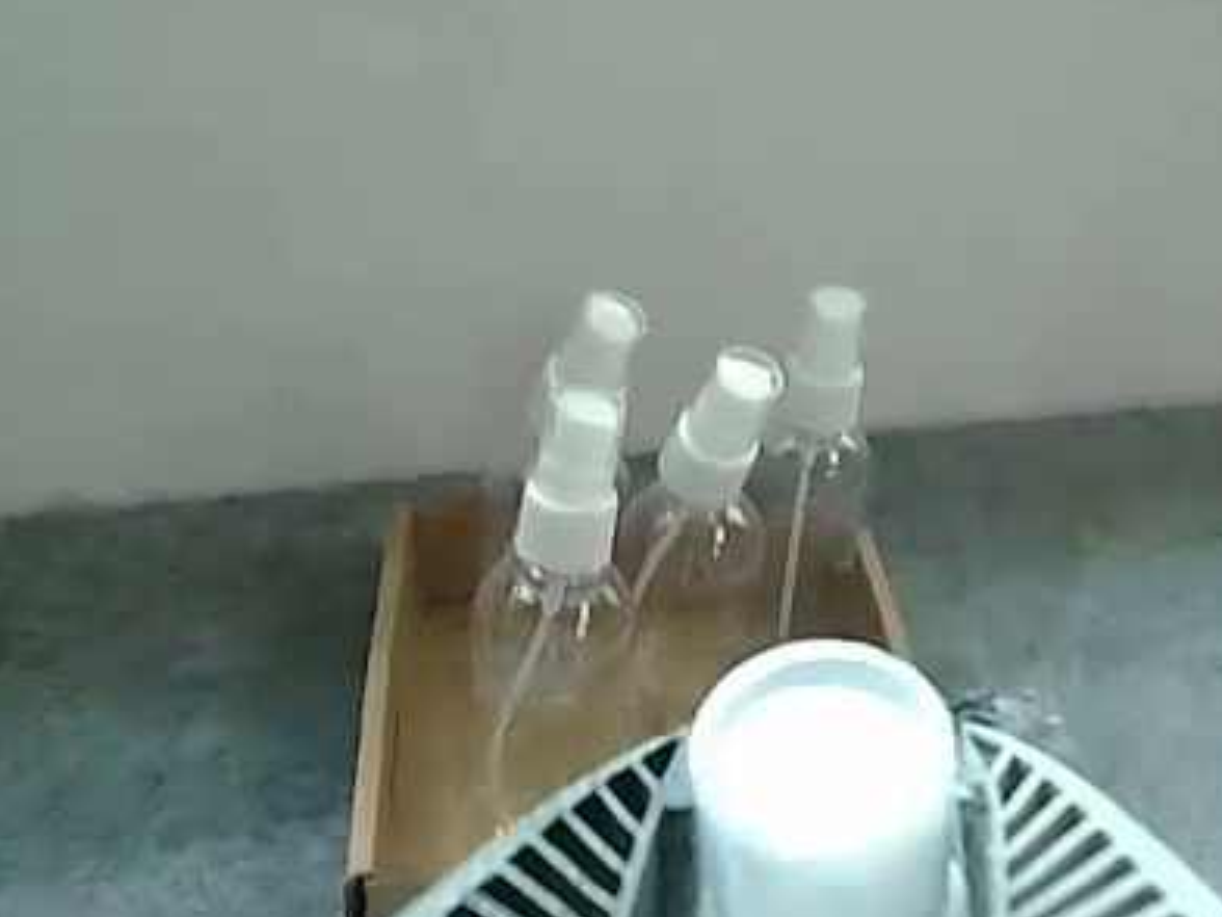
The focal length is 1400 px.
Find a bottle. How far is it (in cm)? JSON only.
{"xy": [550, 612], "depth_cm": 33.0}
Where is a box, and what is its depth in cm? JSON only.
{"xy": [413, 793], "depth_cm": 38.9}
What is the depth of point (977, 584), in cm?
51.6
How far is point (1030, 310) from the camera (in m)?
0.600
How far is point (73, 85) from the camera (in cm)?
39.4
